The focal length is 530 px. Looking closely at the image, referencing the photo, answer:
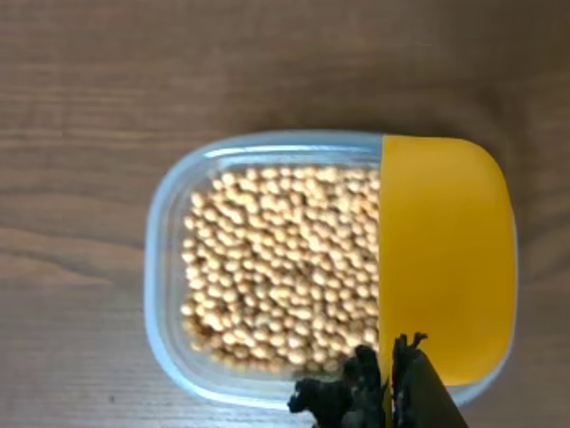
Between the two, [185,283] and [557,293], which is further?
[557,293]

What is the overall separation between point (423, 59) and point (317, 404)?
0.820 ft

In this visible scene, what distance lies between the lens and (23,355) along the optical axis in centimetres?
33.3

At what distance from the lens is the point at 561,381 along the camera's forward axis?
0.274 m

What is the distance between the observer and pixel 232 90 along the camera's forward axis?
0.310m

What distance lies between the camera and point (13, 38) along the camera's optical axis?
33.4 centimetres

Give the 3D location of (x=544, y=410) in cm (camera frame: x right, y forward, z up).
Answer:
(14.4, 27.6, -11.0)

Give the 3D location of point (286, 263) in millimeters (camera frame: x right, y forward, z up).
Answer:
(2, 258, -24)

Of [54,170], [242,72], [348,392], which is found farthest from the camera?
[54,170]

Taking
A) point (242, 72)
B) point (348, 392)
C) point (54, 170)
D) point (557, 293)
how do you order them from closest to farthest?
point (348, 392)
point (557, 293)
point (242, 72)
point (54, 170)

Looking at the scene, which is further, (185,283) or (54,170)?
(54,170)

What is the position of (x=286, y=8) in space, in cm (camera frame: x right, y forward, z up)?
(0.2, 30.4, 11.7)

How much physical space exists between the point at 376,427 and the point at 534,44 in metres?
0.272

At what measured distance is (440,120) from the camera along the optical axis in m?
0.287

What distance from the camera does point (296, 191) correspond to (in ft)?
0.824

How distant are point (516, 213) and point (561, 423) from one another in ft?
0.393

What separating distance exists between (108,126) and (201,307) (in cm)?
13.3

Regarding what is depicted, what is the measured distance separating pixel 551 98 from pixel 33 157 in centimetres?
29.8

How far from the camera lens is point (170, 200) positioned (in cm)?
24.3

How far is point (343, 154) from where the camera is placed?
0.234 meters

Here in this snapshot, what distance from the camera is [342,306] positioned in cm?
25.1

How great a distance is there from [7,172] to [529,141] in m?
0.300

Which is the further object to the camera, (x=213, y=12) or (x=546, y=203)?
(x=213, y=12)
